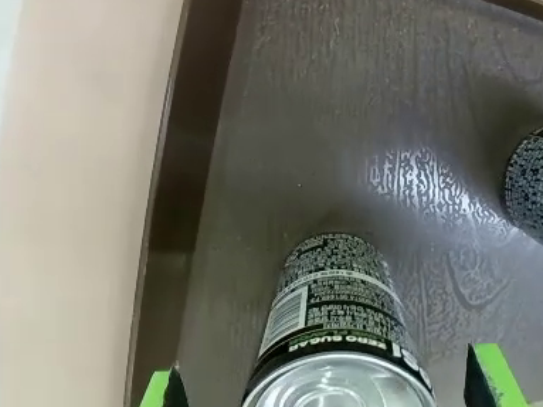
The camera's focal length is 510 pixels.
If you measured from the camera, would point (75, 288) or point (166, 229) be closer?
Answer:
point (166, 229)
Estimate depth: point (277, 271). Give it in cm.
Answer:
23.4
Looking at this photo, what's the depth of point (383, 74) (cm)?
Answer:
21.2
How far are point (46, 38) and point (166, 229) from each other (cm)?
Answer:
11.1
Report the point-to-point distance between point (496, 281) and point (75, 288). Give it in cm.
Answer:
21.0
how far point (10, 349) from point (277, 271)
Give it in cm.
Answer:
16.4
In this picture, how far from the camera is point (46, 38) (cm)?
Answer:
22.3
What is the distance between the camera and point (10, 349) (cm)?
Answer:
26.2
